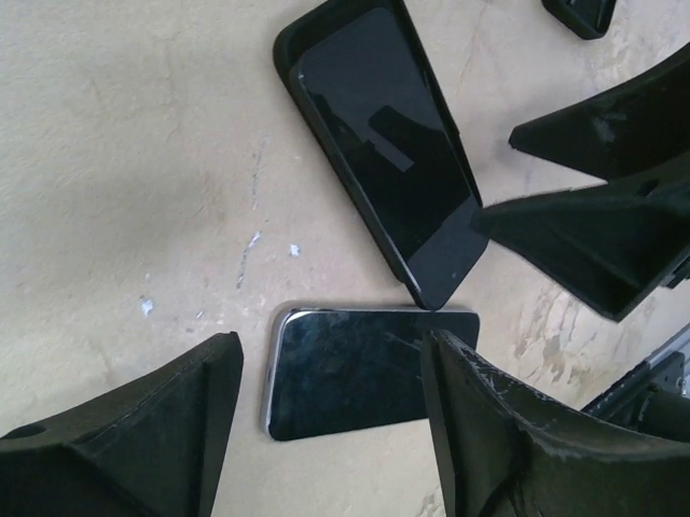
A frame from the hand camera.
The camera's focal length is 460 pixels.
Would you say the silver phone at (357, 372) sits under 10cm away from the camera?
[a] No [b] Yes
[a] No
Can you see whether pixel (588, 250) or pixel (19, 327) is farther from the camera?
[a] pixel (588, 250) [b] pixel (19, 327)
[a] pixel (588, 250)
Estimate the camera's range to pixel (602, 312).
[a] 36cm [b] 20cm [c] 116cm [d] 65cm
[b] 20cm
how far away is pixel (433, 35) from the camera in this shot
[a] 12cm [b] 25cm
[b] 25cm
